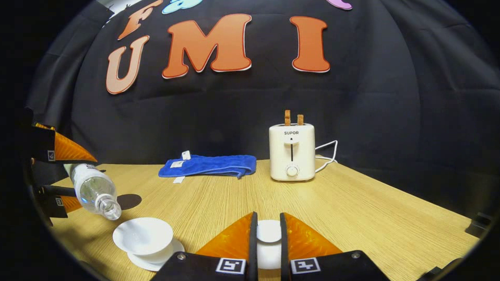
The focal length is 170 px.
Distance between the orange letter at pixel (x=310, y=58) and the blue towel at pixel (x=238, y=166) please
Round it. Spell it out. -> Fifty-seven centimetres.
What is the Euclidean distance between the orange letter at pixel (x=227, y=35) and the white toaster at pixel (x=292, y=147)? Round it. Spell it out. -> Fifty-six centimetres.
